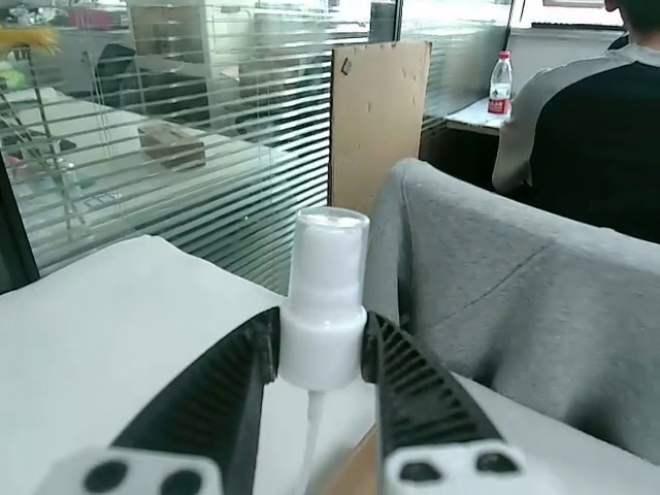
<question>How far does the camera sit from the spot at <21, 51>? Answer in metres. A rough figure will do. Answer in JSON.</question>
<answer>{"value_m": 0.58}</answer>
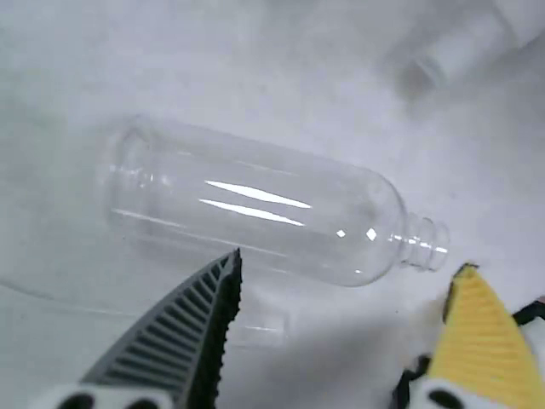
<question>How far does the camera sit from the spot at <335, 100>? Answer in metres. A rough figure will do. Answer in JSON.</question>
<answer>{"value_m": 0.14}</answer>
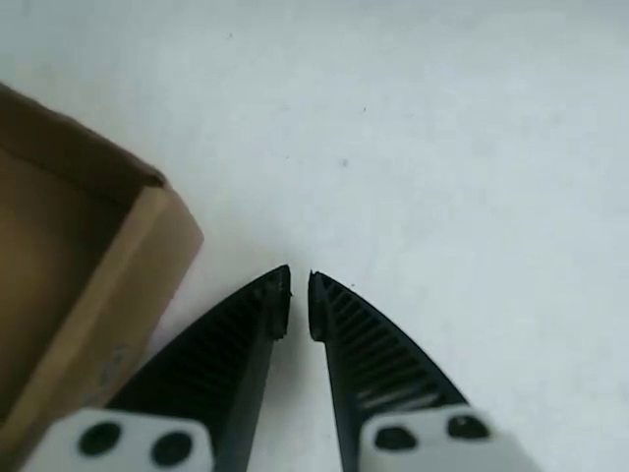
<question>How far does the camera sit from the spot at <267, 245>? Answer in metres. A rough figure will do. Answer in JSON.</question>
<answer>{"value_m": 0.16}</answer>
